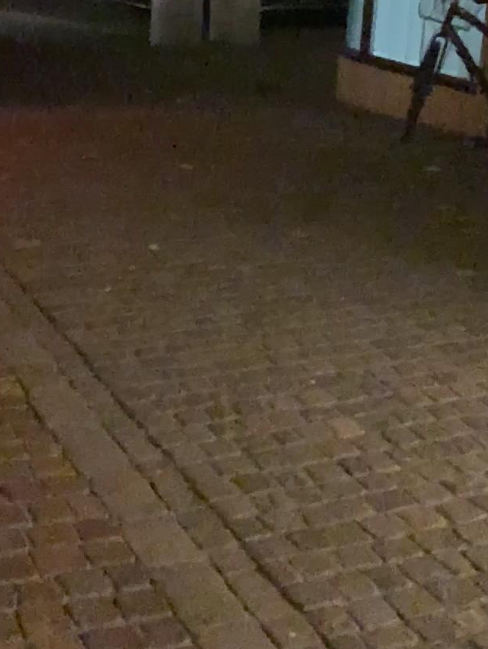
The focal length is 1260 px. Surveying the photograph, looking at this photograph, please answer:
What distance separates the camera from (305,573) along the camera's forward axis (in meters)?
2.83

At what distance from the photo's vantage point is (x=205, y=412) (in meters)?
3.62

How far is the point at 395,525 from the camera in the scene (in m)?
3.05

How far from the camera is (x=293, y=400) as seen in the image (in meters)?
3.73

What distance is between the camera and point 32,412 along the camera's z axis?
140 inches

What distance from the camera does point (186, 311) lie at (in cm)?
445
